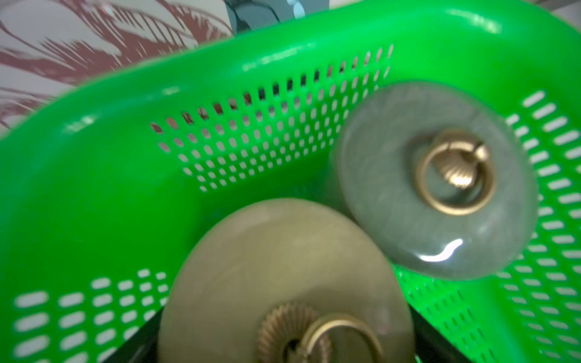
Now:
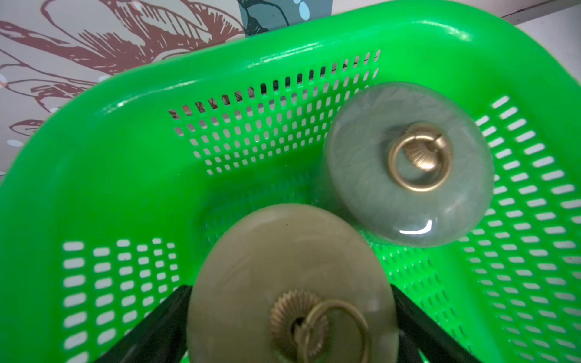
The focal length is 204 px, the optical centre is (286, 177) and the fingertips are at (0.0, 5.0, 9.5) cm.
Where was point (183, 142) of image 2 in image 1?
[169, 158]
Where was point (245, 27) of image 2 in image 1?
[234, 30]
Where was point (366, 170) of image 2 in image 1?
[388, 186]
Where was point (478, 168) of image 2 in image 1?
[521, 184]
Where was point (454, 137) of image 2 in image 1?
[494, 145]
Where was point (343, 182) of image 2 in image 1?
[358, 200]
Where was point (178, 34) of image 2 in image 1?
[158, 40]
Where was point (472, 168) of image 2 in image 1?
[515, 183]
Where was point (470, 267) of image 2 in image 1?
[507, 296]
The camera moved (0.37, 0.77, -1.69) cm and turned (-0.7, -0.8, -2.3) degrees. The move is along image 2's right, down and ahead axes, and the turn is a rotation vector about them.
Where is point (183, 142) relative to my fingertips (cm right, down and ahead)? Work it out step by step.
In image 1: (169, 158)
Lens distortion: small, but non-square pixels can throw off triangulation
Depth ≈ 12.9 cm
Right of the camera = (x - centre x) * depth / focal length = (183 - 286) * 12.9 / 204 = -6.5 cm
Down from the camera = (y - centre y) * depth / focal length = (142 - 177) * 12.9 / 204 = -2.2 cm
From the fingertips = (right, down, depth) - fingertips = (-6.5, -2.2, 12.9) - (0.0, 5.0, 9.5) = (-6.5, -7.2, 3.4) cm
If I closed now, would that point be between the fingertips? no
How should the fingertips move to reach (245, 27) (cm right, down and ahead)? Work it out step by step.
In image 1: (234, 30)
Lens distortion: small
Corrected for the turn = (234, 30) rotated by (0.7, 0.8, 2.3) degrees = (243, 25)
Disparity in x = 243 - 245 = -2 px, too small to triangulate
Depth ≈ 18.2 cm
Right of the camera ≈ -3.7 cm
Down from the camera ≈ -12.5 cm
From the fingertips = (right, down, depth) - fingertips = (-3.7, -12.5, 18.2) - (0.0, 5.0, 9.5) = (-3.7, -17.5, 8.7) cm
If I closed now, would that point be between the fingertips? no
